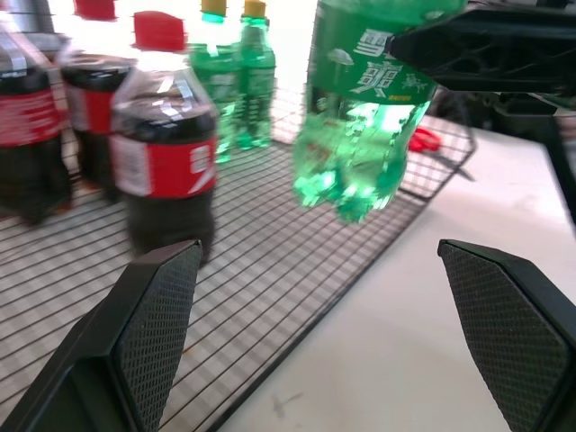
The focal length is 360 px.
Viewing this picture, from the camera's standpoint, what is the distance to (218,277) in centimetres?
25.4

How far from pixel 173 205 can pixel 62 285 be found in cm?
9.5

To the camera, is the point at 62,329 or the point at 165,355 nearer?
the point at 165,355

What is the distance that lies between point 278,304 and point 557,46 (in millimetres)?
194

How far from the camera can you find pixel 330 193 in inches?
7.54

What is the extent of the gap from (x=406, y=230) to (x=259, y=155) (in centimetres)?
19.8

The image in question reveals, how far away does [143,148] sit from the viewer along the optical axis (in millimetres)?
192

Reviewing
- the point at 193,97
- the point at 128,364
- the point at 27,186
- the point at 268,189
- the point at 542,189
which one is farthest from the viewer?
the point at 542,189

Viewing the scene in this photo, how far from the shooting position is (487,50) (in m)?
0.122

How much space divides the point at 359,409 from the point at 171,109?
0.620 ft

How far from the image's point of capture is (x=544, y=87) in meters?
0.132

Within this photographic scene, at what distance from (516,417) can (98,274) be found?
9.63 inches

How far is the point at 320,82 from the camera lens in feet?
0.526

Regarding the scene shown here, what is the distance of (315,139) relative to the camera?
0.591 ft

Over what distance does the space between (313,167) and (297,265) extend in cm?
10.8

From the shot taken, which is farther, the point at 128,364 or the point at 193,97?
the point at 193,97

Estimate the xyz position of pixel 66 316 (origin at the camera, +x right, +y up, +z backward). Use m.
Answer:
(-0.132, -0.059, -0.210)

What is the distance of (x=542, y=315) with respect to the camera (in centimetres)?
6.3

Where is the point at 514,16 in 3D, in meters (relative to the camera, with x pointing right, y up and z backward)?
(0.075, 0.066, -0.116)

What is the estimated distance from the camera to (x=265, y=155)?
0.437 metres

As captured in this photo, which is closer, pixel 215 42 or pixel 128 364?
pixel 128 364

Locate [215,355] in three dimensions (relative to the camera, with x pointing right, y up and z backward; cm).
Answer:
(-4.1, -7.8, -20.2)

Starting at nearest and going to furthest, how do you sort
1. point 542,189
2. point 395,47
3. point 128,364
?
point 128,364 → point 395,47 → point 542,189
